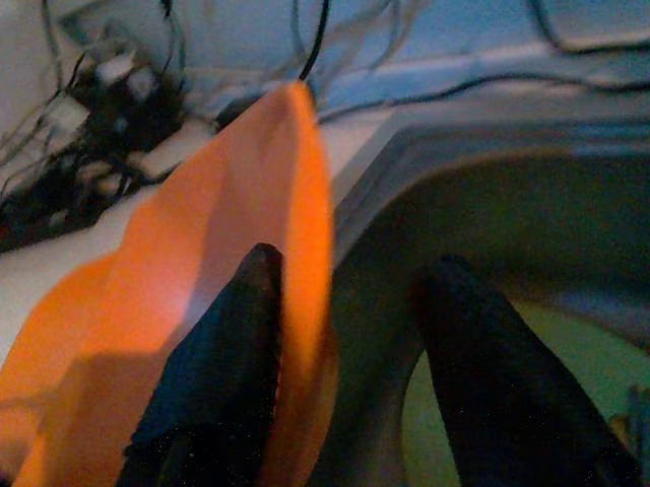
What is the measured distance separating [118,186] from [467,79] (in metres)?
0.431

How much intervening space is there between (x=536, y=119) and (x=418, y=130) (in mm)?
103

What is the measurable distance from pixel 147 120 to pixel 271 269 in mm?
609

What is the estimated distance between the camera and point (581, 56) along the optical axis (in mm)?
326

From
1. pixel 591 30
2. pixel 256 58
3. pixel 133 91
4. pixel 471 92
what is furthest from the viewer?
pixel 133 91

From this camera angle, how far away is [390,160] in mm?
371

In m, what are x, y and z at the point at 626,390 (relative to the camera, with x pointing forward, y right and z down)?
(0.311, 0.239, 0.119)

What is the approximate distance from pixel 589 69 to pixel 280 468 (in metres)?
0.386

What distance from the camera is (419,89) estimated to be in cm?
41.2

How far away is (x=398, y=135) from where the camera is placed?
0.396 meters

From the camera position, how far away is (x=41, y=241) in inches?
19.90

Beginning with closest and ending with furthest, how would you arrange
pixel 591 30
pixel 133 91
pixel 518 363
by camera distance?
1. pixel 518 363
2. pixel 591 30
3. pixel 133 91

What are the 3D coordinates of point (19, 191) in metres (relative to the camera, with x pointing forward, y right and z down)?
(0.485, -0.361, -0.057)

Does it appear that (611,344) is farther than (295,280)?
Yes

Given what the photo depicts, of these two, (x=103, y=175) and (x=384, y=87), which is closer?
(x=384, y=87)

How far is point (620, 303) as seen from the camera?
0.339 m

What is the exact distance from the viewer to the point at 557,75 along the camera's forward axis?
34.0 centimetres

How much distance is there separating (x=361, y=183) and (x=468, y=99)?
0.141m

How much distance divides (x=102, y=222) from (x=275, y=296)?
19.34 inches

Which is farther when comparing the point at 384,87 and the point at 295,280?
the point at 384,87

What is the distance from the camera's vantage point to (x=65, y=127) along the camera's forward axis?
583mm

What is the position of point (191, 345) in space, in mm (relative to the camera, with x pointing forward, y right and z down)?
(66, -21, 18)

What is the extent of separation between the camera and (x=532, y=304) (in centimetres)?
37.7
